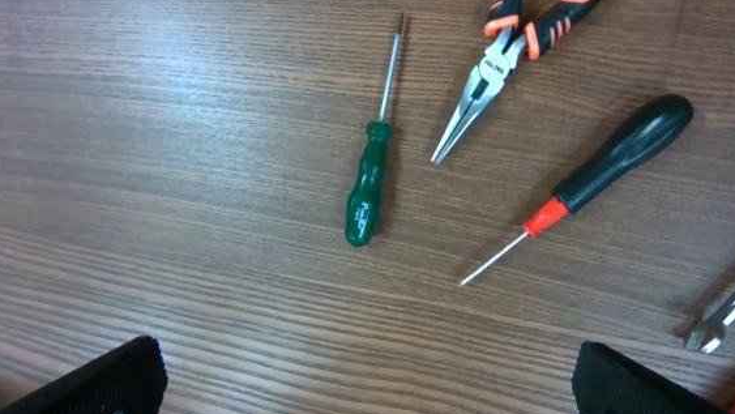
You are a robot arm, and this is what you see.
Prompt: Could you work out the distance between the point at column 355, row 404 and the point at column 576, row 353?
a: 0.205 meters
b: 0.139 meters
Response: b

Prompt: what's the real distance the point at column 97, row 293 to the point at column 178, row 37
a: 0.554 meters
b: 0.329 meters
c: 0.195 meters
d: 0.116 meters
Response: c

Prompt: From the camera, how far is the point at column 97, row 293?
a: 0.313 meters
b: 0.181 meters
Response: a

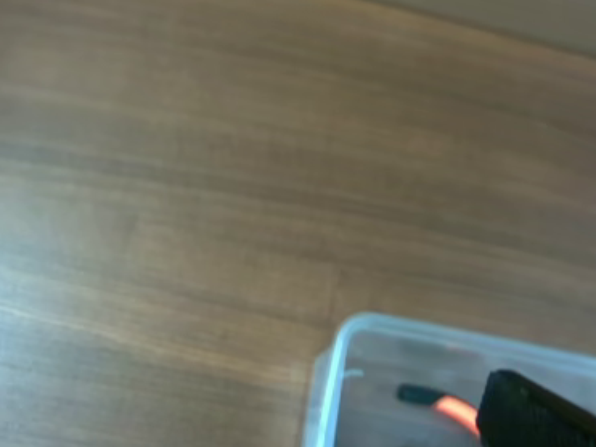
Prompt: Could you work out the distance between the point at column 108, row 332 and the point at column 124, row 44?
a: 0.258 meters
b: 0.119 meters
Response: a

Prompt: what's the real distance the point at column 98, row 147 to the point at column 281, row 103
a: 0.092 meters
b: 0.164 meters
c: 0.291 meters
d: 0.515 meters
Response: b

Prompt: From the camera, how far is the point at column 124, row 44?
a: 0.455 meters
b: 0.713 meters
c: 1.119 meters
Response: a

